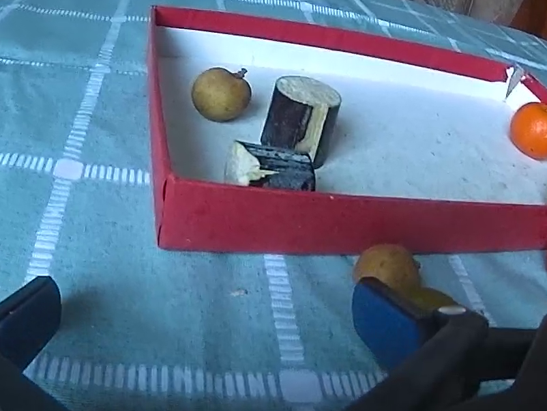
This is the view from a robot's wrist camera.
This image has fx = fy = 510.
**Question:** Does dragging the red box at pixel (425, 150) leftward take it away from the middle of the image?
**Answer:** no

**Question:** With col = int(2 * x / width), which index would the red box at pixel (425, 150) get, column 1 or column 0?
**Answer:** column 1

